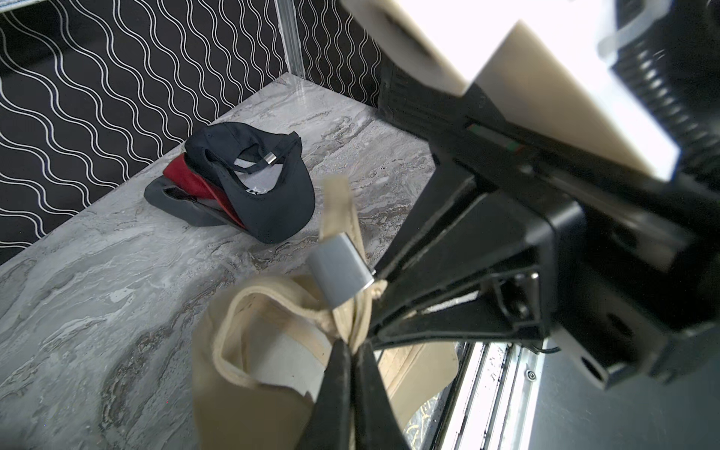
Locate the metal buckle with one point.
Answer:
(342, 272)

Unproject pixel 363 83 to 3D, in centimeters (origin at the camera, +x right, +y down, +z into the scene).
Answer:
(2.5, -34.7, 72.1)

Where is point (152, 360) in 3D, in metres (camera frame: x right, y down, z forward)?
(-0.285, 0.196, 0.354)

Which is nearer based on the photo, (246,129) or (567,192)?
(567,192)

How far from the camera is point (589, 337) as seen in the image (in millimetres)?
96

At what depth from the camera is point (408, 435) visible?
312mm

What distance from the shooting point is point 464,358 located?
35.9 centimetres

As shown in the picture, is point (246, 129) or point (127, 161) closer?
point (246, 129)

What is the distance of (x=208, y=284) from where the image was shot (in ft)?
1.359

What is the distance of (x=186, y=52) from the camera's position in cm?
55.0

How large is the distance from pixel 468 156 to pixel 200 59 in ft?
2.274

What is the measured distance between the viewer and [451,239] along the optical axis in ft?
0.313

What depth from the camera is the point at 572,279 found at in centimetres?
9.3

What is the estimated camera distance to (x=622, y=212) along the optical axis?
7.8 cm

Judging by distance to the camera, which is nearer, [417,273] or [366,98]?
[417,273]

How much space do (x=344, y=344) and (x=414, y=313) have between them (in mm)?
36

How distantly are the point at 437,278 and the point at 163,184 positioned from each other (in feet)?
1.688

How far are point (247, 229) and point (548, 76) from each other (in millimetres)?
410
